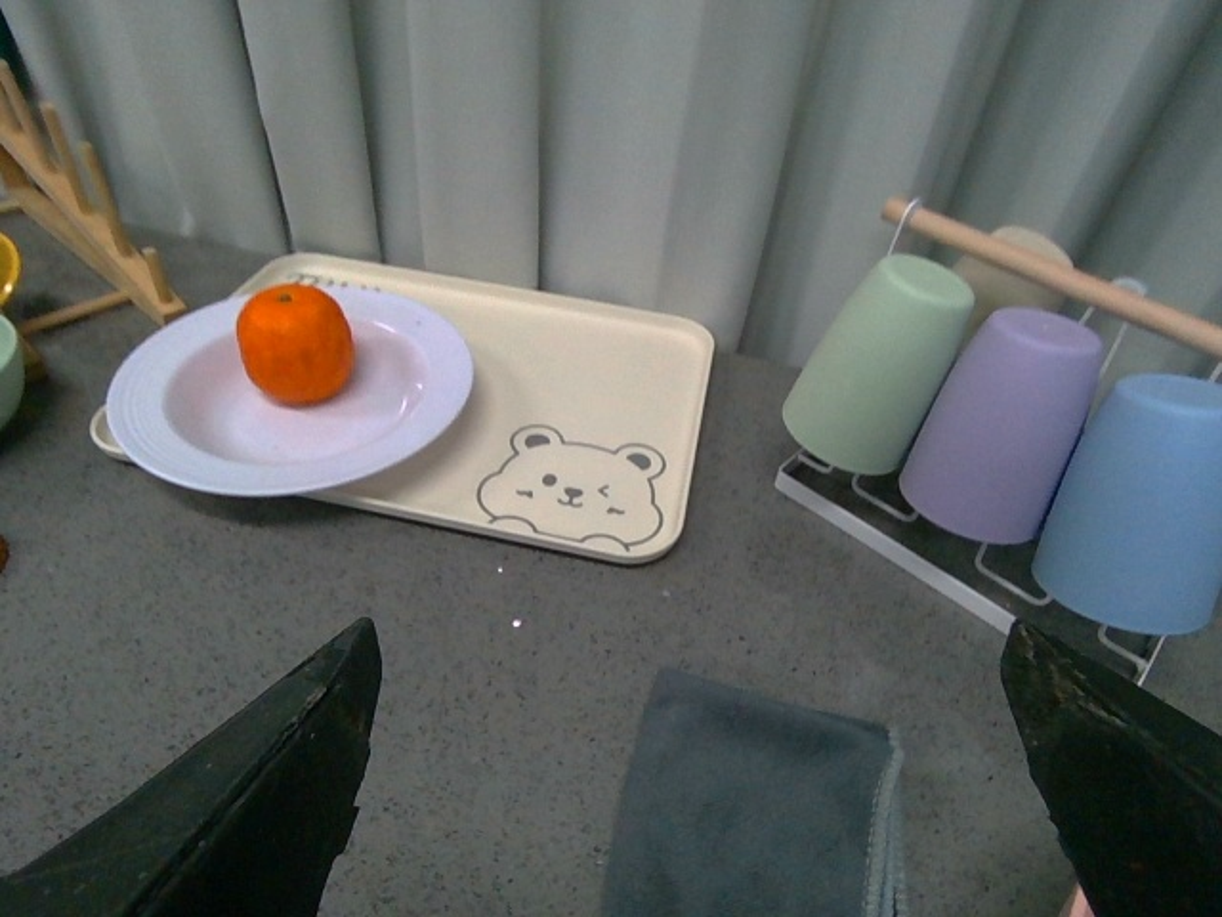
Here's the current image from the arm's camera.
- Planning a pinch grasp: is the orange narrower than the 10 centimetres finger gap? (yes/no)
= Yes.
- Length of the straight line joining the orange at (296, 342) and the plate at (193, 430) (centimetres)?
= 8.5
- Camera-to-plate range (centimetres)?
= 47.5
